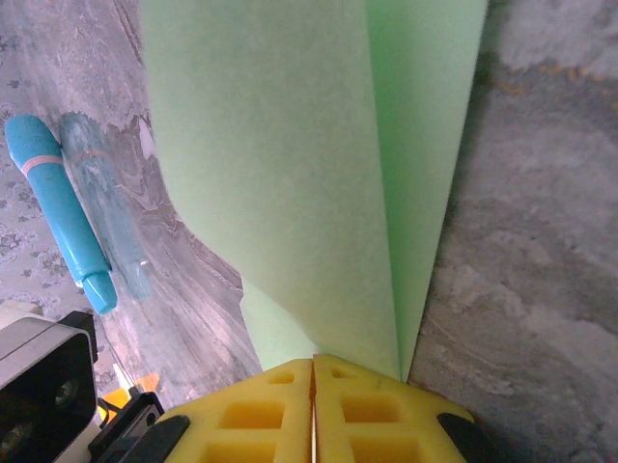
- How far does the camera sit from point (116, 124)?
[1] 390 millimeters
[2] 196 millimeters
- 2
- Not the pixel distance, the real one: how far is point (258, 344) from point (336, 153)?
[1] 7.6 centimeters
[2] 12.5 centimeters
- 1
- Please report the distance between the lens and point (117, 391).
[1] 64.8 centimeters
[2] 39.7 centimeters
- 1
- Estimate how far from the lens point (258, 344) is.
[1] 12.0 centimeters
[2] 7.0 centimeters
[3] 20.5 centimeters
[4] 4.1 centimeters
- 1
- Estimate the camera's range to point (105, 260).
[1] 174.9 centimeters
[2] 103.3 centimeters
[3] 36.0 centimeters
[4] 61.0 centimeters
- 3
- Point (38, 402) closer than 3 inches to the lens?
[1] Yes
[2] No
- 2
